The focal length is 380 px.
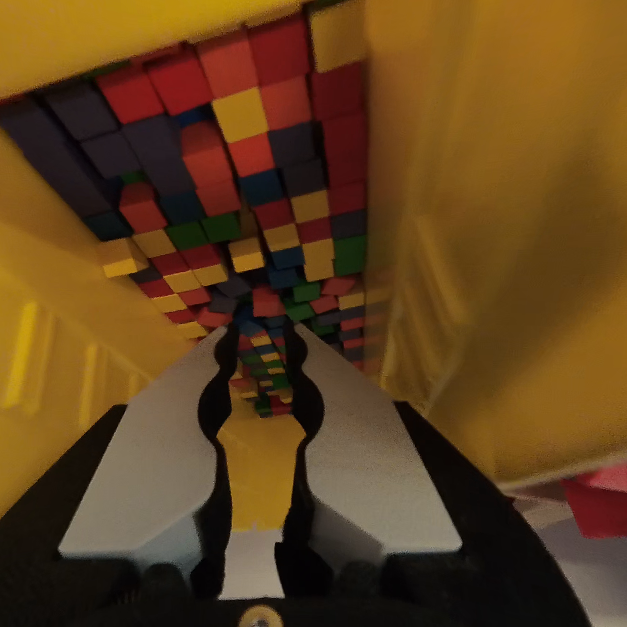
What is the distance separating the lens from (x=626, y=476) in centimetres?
11.7

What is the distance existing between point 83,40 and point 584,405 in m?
0.074

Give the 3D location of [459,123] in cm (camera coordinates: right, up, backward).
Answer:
(2.0, 2.7, -6.3)

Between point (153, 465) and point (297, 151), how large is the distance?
0.080 metres

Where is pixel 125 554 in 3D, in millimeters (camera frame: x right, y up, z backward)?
(-31, -39, -55)

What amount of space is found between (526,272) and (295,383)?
0.210ft

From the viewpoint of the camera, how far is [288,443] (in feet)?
0.927

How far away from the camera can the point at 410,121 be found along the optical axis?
73 mm

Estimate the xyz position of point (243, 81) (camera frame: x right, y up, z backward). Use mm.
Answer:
(-15, 46, -84)

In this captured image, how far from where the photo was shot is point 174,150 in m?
0.092

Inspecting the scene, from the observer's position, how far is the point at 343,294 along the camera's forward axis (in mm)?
156

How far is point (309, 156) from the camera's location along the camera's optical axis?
4.00 inches

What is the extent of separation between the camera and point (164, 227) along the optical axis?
0.112 m

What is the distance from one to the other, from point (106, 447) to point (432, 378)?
0.250ft

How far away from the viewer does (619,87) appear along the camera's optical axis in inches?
1.46

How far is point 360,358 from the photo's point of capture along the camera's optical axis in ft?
0.703
